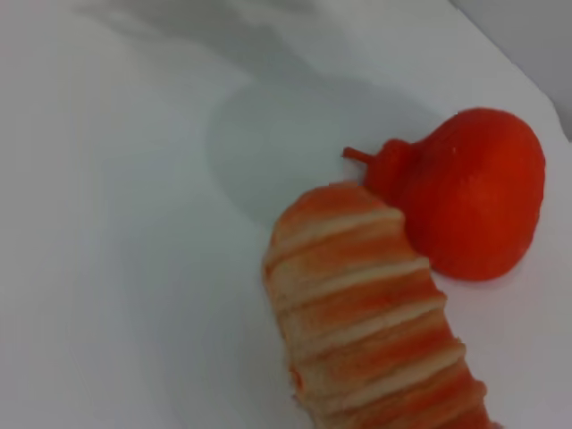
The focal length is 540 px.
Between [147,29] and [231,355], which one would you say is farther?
[147,29]

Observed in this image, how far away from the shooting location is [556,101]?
37.2 centimetres

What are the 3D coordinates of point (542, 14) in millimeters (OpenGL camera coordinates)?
(175, 140, -381)

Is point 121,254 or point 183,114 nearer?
point 121,254

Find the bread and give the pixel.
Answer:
(365, 332)

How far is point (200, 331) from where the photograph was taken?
0.199m

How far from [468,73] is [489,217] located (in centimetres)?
18.3

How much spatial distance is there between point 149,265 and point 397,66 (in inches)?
8.61

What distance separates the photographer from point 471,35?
40.1 cm

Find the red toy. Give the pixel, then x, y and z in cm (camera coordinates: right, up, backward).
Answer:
(473, 197), at (7.1, 0.7, -21.3)

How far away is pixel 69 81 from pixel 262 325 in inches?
6.16

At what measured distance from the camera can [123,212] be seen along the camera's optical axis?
8.83 inches

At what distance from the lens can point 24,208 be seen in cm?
21.4

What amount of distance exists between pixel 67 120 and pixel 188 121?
0.055m

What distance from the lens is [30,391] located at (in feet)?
0.562

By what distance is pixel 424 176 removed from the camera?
228 mm

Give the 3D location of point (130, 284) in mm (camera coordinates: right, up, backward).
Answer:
(-61, -26, -204)

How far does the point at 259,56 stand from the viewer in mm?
319
